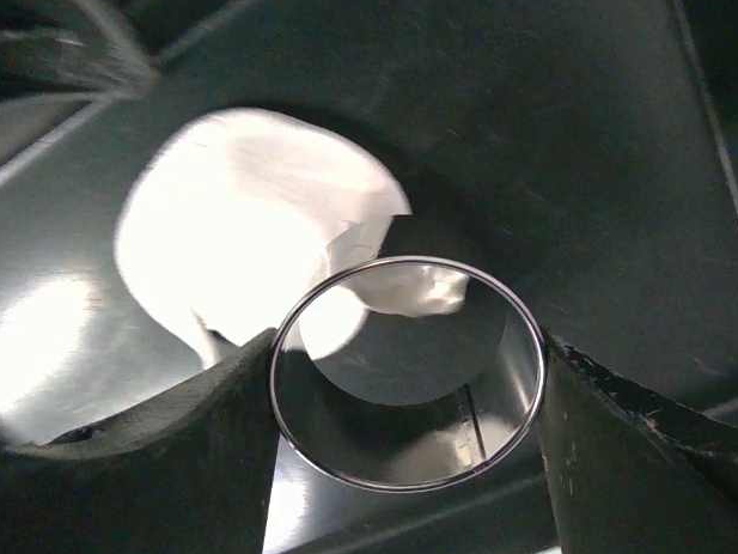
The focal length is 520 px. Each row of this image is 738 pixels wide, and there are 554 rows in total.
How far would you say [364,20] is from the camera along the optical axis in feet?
0.484

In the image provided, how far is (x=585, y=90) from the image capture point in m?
0.149

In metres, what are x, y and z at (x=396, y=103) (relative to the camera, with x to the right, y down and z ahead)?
(0.009, -0.053, 0.157)

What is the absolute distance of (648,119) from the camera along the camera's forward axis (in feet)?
0.494

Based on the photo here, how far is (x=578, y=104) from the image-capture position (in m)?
0.151

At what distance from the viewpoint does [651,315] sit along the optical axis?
0.180 metres

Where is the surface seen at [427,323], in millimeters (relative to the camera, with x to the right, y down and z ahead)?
(22, 17, 189)

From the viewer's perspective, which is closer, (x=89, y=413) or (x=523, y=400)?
(x=523, y=400)

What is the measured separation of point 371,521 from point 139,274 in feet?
0.488

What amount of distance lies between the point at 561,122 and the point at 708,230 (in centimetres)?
6.4

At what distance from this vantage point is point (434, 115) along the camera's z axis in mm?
157

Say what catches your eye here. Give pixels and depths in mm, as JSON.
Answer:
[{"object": "round steel cup", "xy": [463, 451], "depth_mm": 142}, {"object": "dough", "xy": [248, 230], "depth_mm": 176}]

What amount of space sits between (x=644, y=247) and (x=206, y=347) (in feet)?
0.526

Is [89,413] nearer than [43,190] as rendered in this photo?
No

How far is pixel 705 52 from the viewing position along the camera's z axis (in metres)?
0.136

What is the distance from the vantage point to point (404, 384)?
202 millimetres

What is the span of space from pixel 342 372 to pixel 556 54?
133mm

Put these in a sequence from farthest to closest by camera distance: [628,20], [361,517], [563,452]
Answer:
[361,517], [628,20], [563,452]
